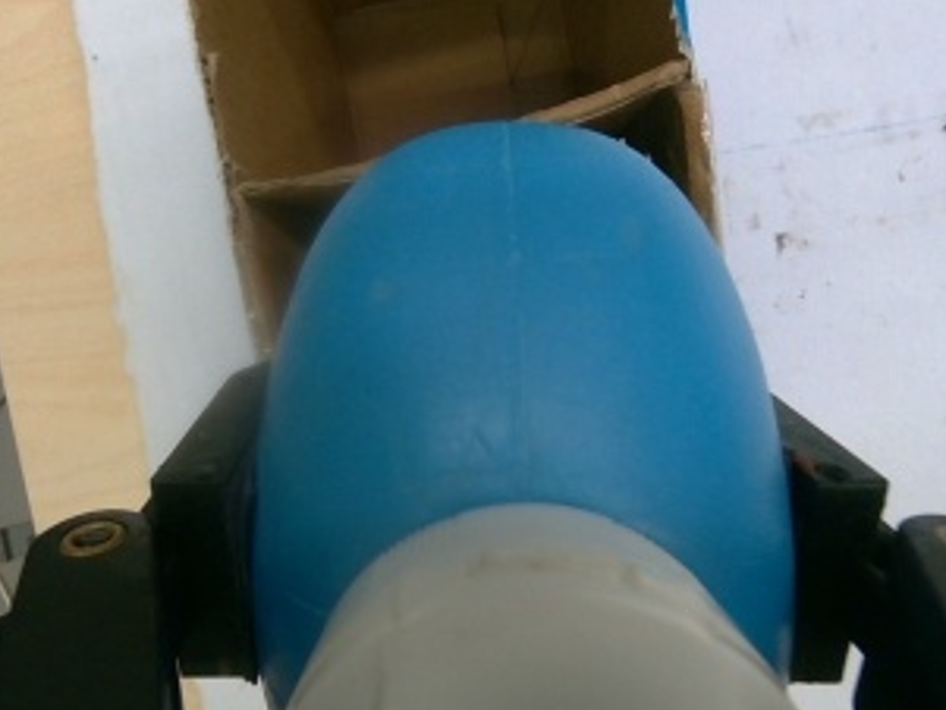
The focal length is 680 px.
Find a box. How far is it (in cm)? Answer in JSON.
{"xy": [347, 67], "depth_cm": 29.2}
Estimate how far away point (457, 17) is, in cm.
28.5
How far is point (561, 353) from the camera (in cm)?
7.2
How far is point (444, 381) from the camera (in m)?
0.07
